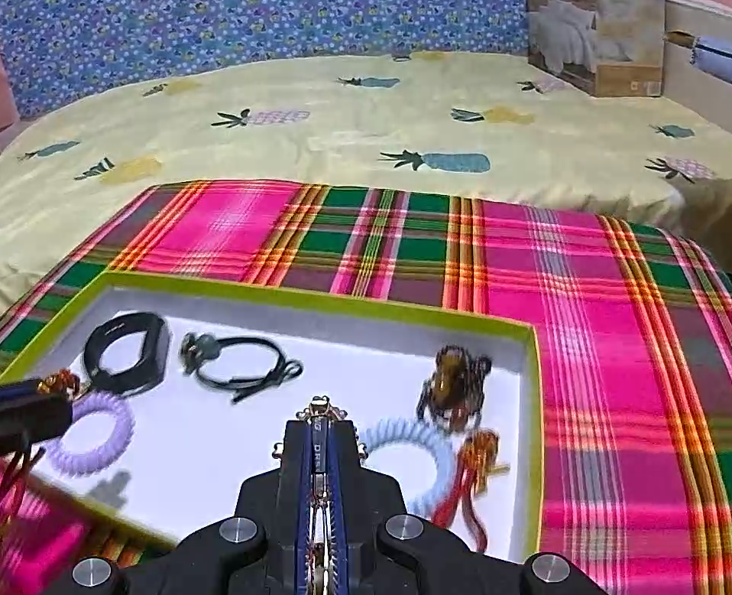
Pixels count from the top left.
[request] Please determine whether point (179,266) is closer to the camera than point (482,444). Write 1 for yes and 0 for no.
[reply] 0
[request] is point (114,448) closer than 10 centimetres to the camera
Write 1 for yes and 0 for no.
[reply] 0
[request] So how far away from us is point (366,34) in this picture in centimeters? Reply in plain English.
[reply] Point (366,34) sits about 130.0 centimetres away.
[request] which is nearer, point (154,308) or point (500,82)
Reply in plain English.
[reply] Closer: point (154,308)
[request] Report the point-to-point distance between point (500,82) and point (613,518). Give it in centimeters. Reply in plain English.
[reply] Just about 122.2 centimetres.
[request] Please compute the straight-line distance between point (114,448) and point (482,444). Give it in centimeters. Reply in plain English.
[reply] ~18.2 centimetres
